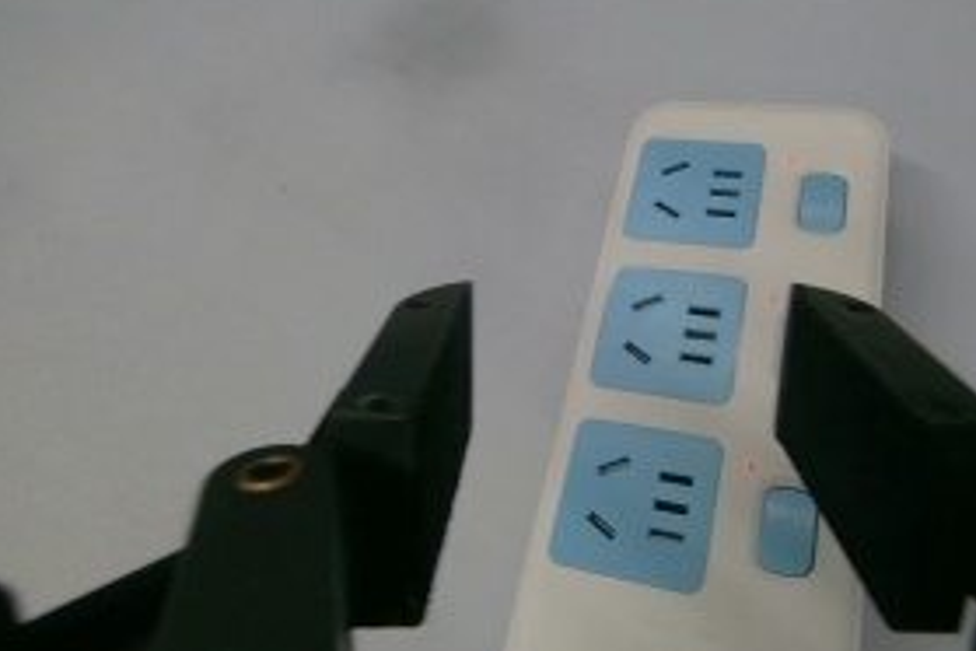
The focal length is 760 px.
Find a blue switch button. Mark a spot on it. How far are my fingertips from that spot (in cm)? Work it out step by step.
Where the fingertips would meet: pixel (611, 327), depth: about 11.2 cm
Blue switch button: pixel (785, 523), depth: about 16.0 cm
Ahead = object depth - fingertip depth = 16.0 - 11.2 = 4.8 cm
Right of the fingertips: about 4.1 cm
Down from the fingertips: about 4.4 cm
Total distance = sqrt(ahead^2 + right^2 + down^2) = sqrt(4.8^2 + 4.1^2 + 4.4^2) = 7.7 cm
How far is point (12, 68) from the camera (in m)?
0.355
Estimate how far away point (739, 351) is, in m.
0.180
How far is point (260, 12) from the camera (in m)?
0.331
